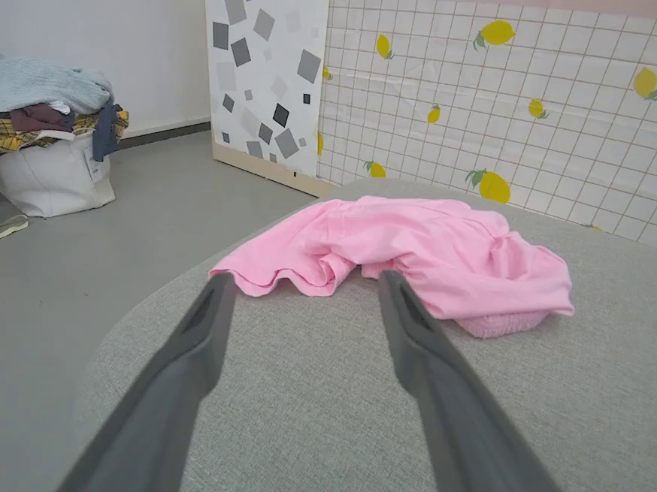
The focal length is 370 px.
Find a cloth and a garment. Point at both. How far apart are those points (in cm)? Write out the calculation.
Cloth: at (19, 83), depth ≈ 99.6 cm
Garment: at (490, 282), depth ≈ 26.1 cm
Gap across the image ≈ 103.0 cm
Depth gap = 99.6 - 26.1 = 73.5 cm
Total distance = √(gap across the image² + depth gap²) = √(103.0² + 73.5²) = 126.5 cm
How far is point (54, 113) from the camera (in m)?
1.015
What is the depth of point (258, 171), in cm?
145.2
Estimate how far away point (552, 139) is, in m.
0.823
